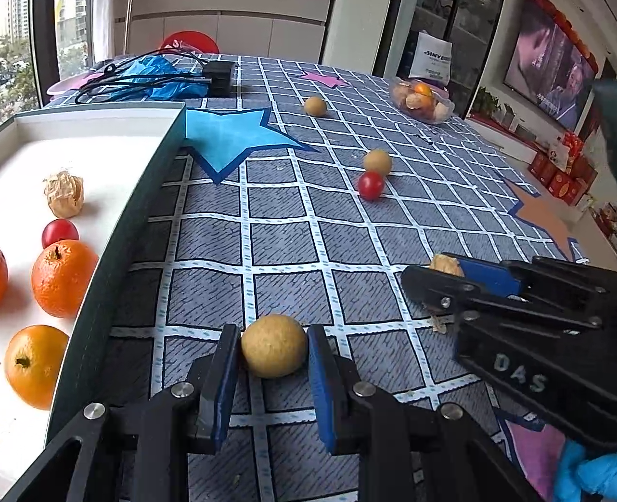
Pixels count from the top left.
- distance from camera to pixel (396, 105)?
- 45.6 cm
- Checking: how far is pixel (202, 314) from pixel (278, 41)?
- 163.5 cm
- what depth is pixel (158, 24) at
- 102.5 cm
- Tell me the distance between the camera and pixel (274, 283).
- 15.2 cm
- is pixel (278, 41) nearer to camera compared to pixel (351, 197)
(Y/N)
- N
